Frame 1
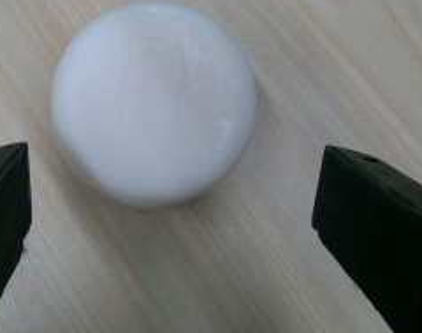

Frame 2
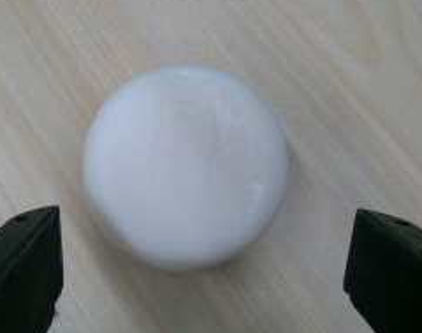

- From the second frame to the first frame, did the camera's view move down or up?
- down
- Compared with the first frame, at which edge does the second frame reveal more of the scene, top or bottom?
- top
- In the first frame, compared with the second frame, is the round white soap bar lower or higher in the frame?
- higher
